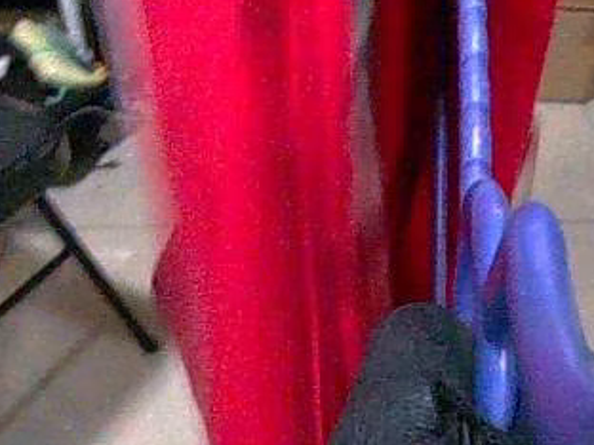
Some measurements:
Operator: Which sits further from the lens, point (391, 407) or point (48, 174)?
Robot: point (48, 174)
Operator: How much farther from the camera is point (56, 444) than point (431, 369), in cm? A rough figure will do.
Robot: 88
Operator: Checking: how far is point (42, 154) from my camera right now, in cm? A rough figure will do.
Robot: 83
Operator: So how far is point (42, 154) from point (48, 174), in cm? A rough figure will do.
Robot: 2
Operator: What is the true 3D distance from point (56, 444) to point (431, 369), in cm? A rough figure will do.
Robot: 96
